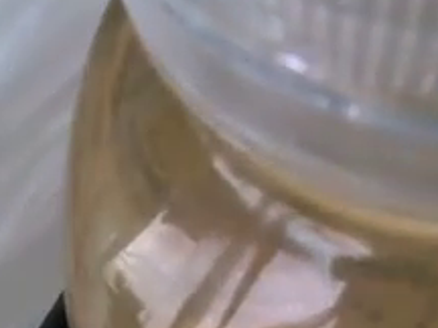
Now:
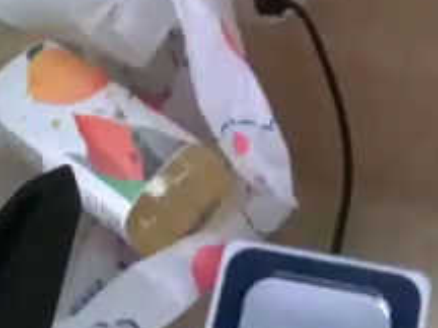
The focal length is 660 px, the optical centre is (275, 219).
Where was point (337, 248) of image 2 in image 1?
out of view
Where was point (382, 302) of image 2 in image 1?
out of view
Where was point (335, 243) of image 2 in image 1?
out of view
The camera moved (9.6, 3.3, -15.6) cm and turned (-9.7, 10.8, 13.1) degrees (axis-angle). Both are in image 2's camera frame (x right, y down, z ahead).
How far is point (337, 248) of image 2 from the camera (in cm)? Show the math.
Match in image 1: out of view, so can't triangulate
Depth by eye: about 35.8 cm
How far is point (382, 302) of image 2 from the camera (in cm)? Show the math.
Match in image 1: out of view, so can't triangulate
Depth by eye: about 27.7 cm
